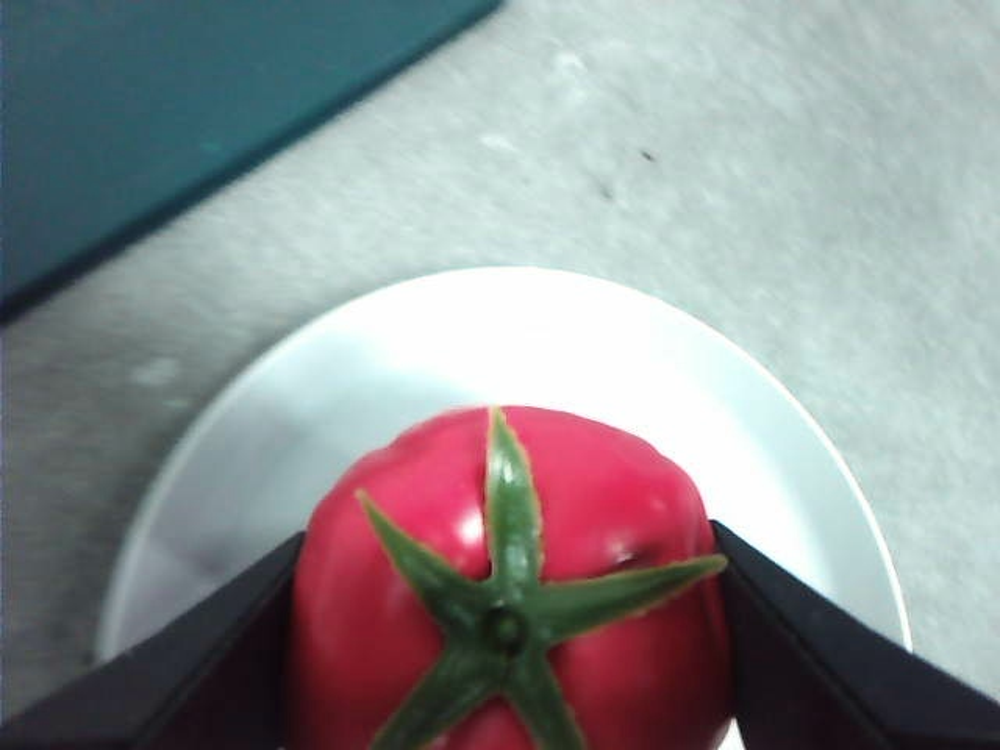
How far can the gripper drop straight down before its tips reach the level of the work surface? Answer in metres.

0.064

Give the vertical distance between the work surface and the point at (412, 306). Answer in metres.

0.015

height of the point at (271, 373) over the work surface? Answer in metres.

0.016

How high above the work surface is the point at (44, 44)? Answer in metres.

0.000

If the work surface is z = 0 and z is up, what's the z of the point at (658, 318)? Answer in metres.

0.018

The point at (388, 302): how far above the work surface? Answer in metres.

0.017

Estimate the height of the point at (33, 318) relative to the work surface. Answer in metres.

0.000

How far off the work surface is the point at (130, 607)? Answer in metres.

0.017

